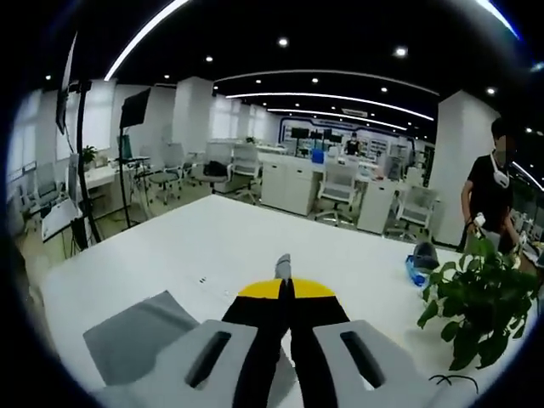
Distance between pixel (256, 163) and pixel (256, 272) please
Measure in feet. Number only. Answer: 8.1
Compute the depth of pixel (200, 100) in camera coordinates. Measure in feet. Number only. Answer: 12.3
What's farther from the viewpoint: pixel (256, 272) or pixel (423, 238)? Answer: pixel (423, 238)
